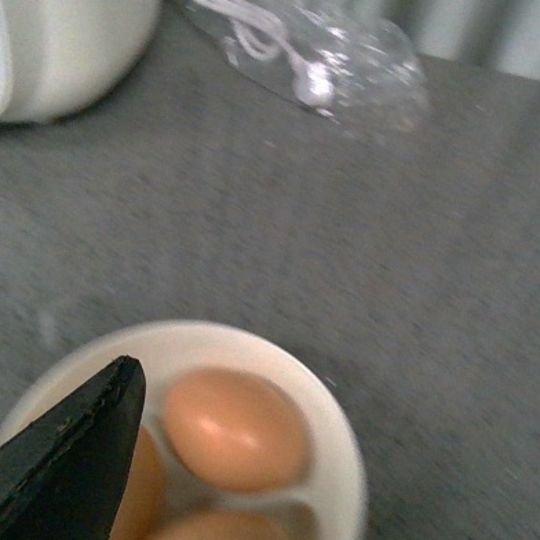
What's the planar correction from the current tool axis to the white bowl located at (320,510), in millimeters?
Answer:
Left by 5 millimetres, then down by 106 millimetres
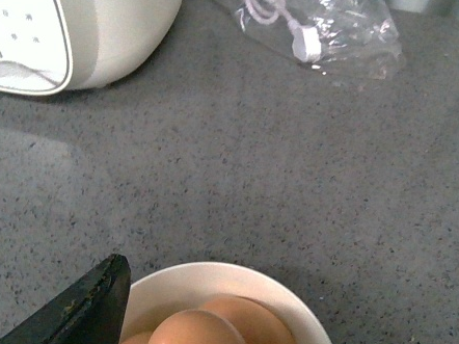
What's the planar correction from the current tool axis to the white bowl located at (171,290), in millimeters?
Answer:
Left by 49 millimetres, then down by 82 millimetres
